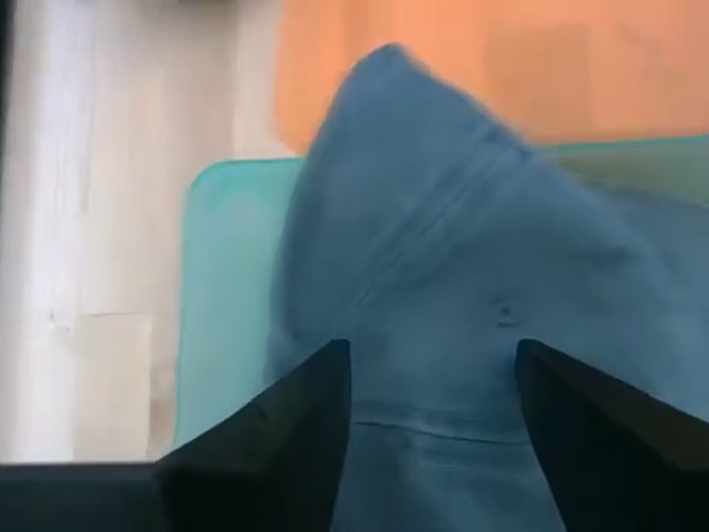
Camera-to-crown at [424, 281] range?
roughly 14.2 centimeters
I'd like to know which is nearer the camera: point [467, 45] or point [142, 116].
point [467, 45]
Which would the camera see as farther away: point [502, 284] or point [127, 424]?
point [127, 424]
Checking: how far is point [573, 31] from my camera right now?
roughly 22.7 centimeters
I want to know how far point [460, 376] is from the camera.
roughly 13.6 centimeters
